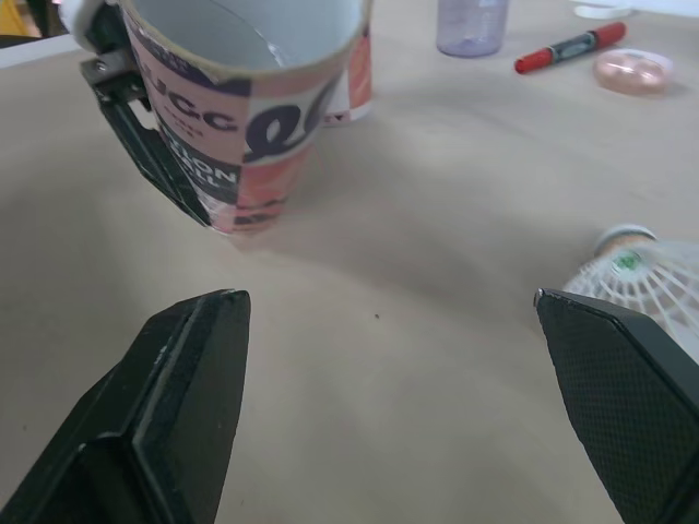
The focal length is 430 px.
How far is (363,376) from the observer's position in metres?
0.17

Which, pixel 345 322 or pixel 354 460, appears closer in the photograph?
pixel 354 460

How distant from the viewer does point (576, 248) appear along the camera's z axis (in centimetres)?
21.5

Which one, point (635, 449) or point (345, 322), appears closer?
point (635, 449)

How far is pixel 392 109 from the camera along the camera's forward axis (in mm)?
354

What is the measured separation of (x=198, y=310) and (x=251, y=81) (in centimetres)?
6.9

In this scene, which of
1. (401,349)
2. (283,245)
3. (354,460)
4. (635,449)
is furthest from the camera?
(283,245)

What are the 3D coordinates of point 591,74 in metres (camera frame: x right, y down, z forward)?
(0.218, -0.174, 0.385)

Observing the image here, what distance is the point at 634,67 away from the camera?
35.0 cm

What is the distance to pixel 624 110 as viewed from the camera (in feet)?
1.07

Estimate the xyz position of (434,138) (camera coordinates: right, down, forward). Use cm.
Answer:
(6.0, -9.3, 31.2)

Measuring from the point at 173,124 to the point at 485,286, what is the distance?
146 mm

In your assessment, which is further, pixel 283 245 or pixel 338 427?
pixel 283 245

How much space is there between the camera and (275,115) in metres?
0.13

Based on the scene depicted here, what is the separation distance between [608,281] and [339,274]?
12.6 cm

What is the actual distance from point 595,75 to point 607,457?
400 millimetres

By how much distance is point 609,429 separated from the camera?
74 millimetres

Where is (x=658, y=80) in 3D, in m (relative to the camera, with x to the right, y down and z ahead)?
(0.247, -0.150, 0.341)

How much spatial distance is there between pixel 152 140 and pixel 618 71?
0.37 m

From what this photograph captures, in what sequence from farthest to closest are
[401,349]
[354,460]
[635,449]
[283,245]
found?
1. [283,245]
2. [401,349]
3. [354,460]
4. [635,449]

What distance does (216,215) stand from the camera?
205 millimetres

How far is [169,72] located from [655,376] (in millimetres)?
130

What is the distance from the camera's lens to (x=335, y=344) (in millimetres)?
180
